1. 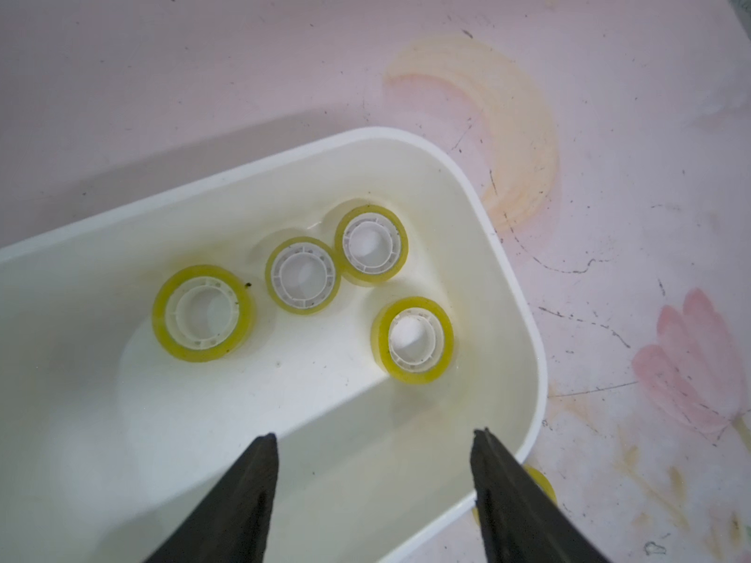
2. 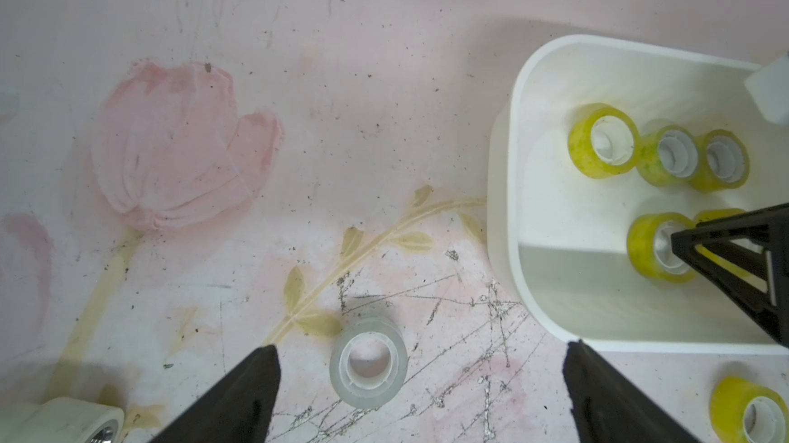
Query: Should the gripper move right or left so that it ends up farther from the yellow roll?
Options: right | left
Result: left
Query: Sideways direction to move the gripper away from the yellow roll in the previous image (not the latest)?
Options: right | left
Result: right
